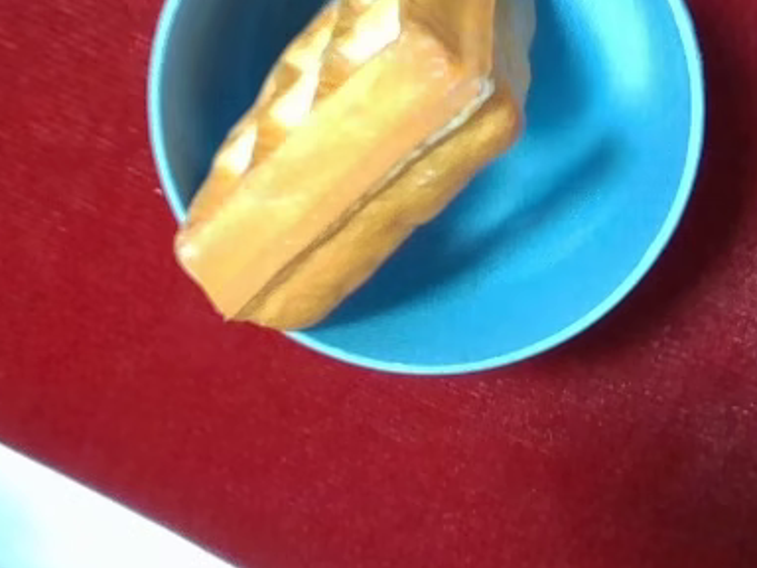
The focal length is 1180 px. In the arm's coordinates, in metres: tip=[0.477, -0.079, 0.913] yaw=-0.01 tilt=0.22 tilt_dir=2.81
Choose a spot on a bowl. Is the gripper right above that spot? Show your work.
Bowl: pixel (554, 231)
Spot straight below the gripper: (430, 204)
Error right in the picture ≈ 0.025 m
Error up in the picture ≈ -0.025 m
Picture right, in the arm's axes = (cos(yaw), sin(yaw)) = (cos(-0.01), sin(-0.01)) = (1.000, -0.010)
Picture up, in the arm's axes = (-sin(yaw), cos(yaw)) = (0.010, 1.000)
Move = error right × picture right + error up × picture up = 0.025 × (1.000, -0.010) + (-0.025) × (0.010, 1.000) = (0.025, -0.025) m
Target = tip + move = (0.477, -0.079) + (0.025, -0.025) = (0.502, -0.104) m
Length of the move = √(0.025² + (-0.025)²) = 0.035 m
Lined up (within 0.02 m)? 0.035 ≥ 0.02, so no
